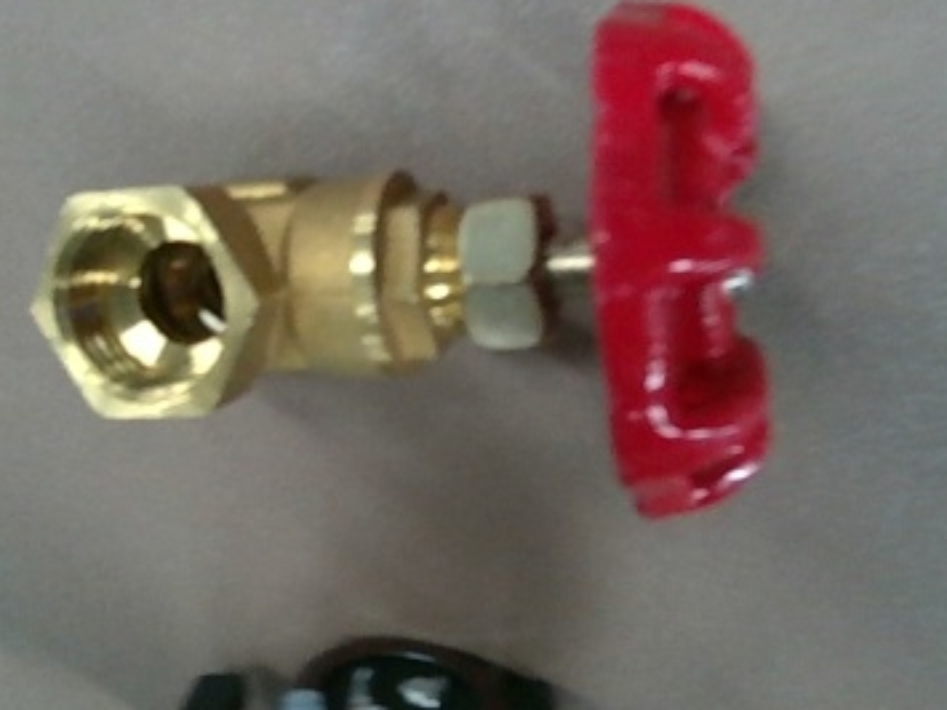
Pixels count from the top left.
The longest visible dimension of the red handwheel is 50 mm.
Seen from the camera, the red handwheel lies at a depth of 88 mm.
